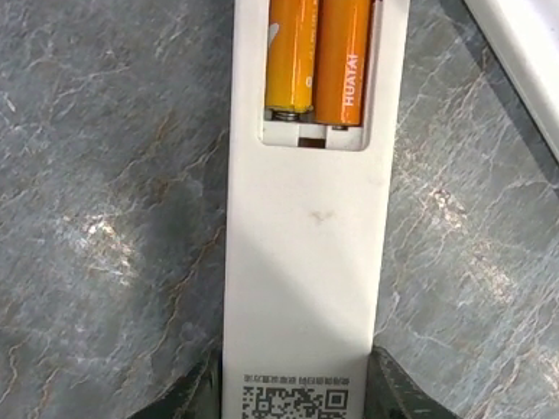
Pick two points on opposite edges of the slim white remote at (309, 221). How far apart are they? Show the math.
Physical span ≈ 3.4 cm
Endpoints: (227, 218), (385, 224)
Apparent span = √((385 − 227)² + (224 − 218)²) = 158 px
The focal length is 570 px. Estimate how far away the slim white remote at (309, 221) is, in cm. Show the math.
Distance from the camera = focal length × physical span ÷ apparent span = 570 × 3.4 ÷ 158 = 12.3 cm
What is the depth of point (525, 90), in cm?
13.7
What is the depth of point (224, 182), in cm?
13.9
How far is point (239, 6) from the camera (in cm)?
11.0
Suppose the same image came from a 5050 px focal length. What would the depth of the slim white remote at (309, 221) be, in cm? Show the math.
Distance from the camera = focal length × physical span ÷ apparent span = 5050 × 3.4 ÷ 158 = 108.7 cm
